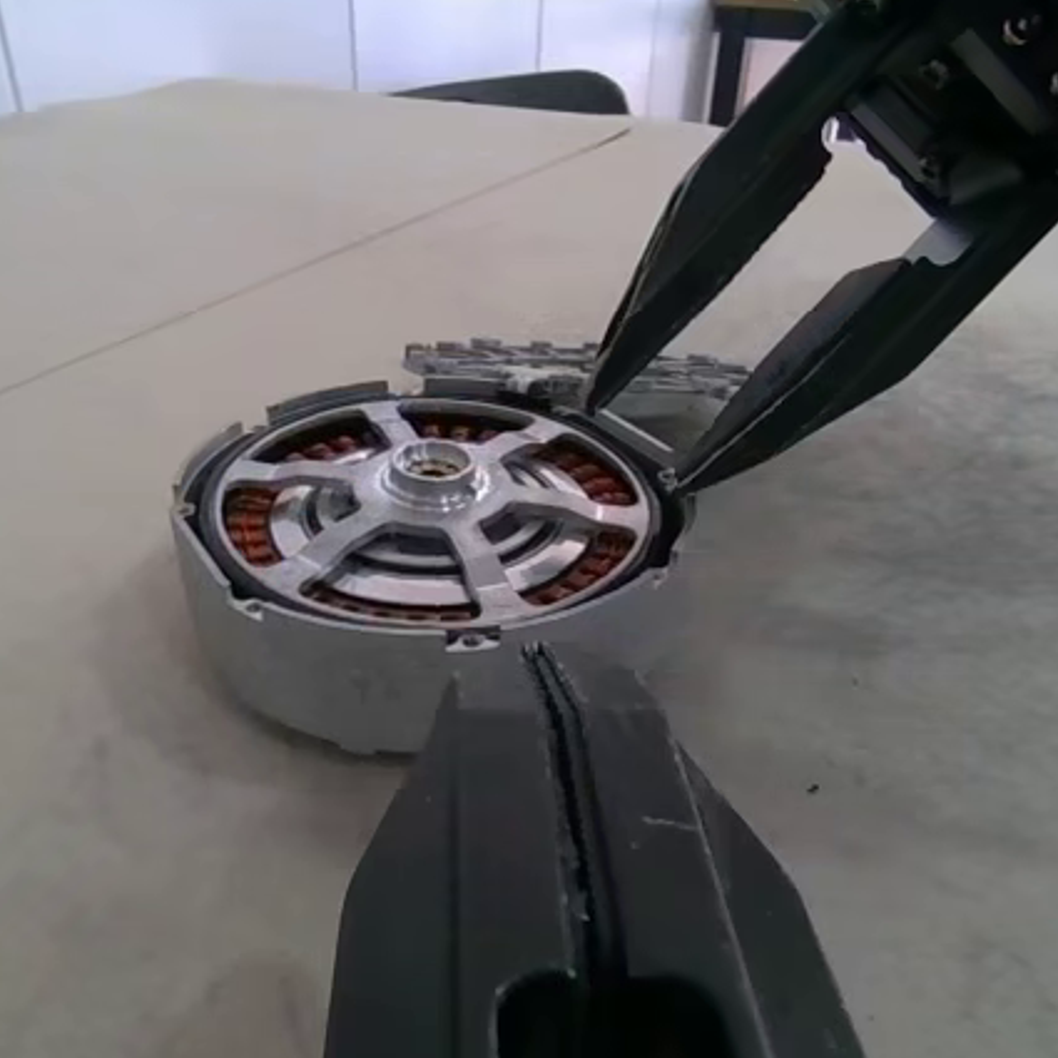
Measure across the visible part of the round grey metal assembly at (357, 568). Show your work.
Real span ~ 7.9 cm
Edge pixels: (180, 568), (668, 568)
Apparent span = 668 - 180 = 488 px
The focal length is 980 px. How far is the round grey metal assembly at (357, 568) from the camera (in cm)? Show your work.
Depth = focal length * real span / apparent span = 980 * 7.9 / 488 = 15.9 cm
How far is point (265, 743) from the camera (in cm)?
16.1
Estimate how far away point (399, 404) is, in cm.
20.4
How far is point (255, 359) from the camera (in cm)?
28.9
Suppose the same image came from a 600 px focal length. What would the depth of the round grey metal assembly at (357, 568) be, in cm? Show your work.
Depth = focal length * real span / apparent span = 600 * 7.9 / 488 = 9.7 cm
